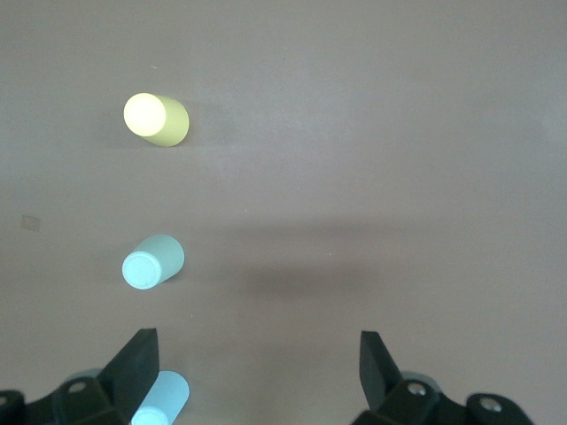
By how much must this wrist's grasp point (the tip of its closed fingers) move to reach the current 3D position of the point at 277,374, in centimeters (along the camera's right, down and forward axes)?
(-0.3, 21.8, 42.8)

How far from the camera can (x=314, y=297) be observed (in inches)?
22.58

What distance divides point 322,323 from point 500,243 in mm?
325

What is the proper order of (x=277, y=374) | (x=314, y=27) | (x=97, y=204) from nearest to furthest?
(x=314, y=27) → (x=97, y=204) → (x=277, y=374)

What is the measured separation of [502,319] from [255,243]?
0.44 m

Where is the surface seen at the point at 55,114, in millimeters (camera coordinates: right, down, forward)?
(-361, -156, 532)

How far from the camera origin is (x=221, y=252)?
0.56 metres

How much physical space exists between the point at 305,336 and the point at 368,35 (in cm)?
49.4

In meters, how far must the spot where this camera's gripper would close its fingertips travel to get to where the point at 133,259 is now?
0.37

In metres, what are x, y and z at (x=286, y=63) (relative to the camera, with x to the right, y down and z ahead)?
(0.001, -0.231, 0.523)

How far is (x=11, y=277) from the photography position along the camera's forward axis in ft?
1.86

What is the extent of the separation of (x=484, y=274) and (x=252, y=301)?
0.39 metres

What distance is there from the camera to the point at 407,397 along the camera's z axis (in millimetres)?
101

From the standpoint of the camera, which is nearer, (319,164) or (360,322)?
(319,164)

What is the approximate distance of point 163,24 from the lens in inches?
20.26

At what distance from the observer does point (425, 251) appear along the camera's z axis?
564 millimetres

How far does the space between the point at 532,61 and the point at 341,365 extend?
0.58 meters

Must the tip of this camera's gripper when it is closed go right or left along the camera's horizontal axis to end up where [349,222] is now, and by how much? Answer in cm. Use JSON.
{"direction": "right", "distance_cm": 11.4}

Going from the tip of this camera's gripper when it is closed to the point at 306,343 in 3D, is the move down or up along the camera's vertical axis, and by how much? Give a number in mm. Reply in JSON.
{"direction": "down", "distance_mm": 161}

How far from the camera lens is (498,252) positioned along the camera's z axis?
0.56 meters

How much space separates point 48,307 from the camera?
57.4 cm

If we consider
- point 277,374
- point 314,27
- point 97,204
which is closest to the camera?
point 314,27

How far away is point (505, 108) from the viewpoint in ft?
1.75

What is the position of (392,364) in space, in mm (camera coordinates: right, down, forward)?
(37, 52, 119)

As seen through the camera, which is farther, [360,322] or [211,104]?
[360,322]

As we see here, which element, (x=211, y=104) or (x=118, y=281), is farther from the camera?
(x=118, y=281)

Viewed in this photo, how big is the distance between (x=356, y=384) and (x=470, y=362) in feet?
0.66
